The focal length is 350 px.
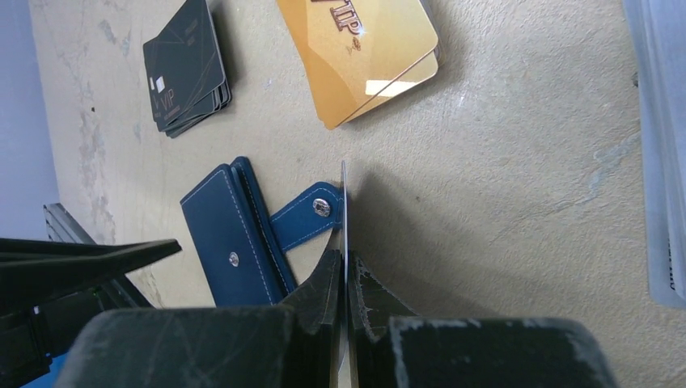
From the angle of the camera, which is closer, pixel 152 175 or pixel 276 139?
pixel 276 139

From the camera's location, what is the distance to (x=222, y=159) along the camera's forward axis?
8.81 inches

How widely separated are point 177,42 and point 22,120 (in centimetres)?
52.1

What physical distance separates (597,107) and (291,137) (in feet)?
0.42

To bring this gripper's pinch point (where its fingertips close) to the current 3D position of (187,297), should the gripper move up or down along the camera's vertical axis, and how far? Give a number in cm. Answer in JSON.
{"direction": "down", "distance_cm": 5.9}

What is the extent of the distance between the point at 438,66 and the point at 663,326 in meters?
0.10

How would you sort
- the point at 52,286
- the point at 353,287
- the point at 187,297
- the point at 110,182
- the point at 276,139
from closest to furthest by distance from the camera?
1. the point at 353,287
2. the point at 52,286
3. the point at 276,139
4. the point at 187,297
5. the point at 110,182

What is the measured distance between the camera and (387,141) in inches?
5.59

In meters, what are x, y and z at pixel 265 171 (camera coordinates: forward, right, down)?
(0.197, -0.047, -0.015)

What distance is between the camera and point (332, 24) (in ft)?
0.44

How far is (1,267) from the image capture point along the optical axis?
11.8 cm

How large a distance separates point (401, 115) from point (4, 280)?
0.489 feet

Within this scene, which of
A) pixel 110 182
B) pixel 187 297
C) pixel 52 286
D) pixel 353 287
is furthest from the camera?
pixel 110 182

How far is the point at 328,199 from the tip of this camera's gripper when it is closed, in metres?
0.03

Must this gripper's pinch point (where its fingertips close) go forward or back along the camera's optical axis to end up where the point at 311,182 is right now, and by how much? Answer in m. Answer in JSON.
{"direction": "forward", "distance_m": 0.027}

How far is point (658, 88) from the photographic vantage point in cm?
7.6

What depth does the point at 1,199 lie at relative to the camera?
1.803 ft

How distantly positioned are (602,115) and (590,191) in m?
0.02

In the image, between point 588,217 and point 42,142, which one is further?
point 42,142

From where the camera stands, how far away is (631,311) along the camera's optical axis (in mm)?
99

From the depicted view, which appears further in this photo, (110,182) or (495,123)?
(110,182)

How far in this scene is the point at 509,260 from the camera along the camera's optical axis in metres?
0.12

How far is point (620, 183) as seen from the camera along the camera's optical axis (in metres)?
0.10

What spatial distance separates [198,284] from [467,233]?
23.3 centimetres

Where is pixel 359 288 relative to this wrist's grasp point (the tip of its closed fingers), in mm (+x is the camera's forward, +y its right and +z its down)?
(-51, 5, -1)

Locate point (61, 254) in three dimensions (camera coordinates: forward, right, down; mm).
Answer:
(159, -132, 25)

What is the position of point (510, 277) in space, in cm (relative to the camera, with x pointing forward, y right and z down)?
(11.9, 5.5, 2.7)
